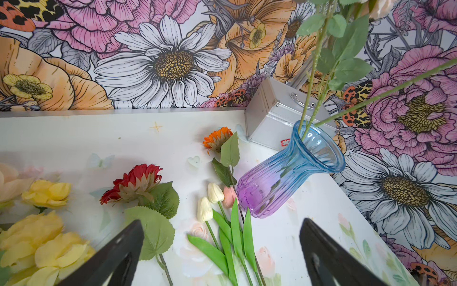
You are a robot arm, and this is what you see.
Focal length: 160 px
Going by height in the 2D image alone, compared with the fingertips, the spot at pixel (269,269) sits lower.
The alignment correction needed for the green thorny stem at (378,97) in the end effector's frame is 33 cm to the right and 1 cm up.
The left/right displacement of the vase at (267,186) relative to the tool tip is 9 cm to the right.
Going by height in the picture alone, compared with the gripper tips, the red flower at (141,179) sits higher.
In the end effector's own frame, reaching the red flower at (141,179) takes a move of 14 cm to the left, 9 cm down and 15 cm forward.
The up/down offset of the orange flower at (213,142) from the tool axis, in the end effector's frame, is 11 cm down.
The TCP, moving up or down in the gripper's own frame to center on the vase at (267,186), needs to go 15 cm down.
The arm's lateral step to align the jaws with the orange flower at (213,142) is 3 cm to the left.
